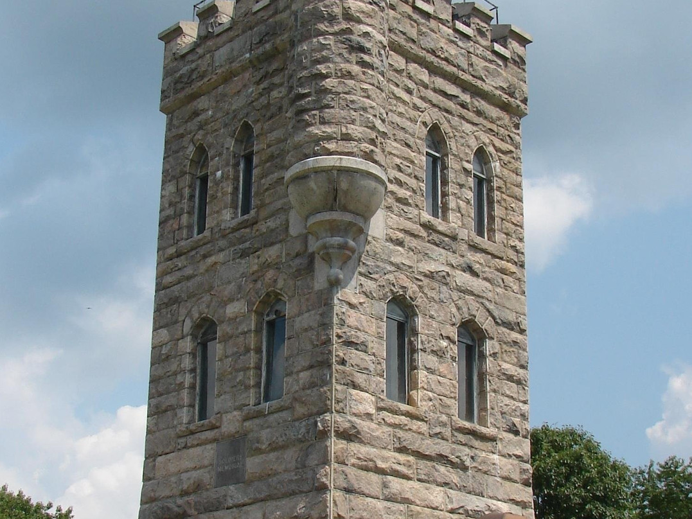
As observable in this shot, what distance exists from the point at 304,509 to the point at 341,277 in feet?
9.35

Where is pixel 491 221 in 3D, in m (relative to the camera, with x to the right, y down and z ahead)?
(2.21, -0.58, 16.63)

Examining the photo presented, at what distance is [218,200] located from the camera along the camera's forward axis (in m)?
16.1

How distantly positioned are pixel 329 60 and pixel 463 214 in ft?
10.3

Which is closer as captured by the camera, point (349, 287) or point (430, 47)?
point (349, 287)

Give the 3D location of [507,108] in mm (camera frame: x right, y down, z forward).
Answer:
(2568, -2409, 17485)

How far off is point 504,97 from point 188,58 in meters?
5.09

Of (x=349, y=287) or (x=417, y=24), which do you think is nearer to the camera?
(x=349, y=287)

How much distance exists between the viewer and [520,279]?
1653cm

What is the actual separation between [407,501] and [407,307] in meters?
2.56

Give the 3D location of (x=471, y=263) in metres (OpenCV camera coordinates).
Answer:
(1.80, 0.05, 15.76)

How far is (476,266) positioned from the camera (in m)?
15.8

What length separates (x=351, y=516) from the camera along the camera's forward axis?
42.1ft

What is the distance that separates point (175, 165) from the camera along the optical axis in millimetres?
17218

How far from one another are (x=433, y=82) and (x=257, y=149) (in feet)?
9.27

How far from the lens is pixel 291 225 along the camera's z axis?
47.7 feet

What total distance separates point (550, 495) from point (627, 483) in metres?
2.63

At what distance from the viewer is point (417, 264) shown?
14.9 m

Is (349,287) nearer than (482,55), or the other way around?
(349,287)

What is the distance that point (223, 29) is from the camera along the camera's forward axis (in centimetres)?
1698

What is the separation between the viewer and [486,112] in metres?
17.1
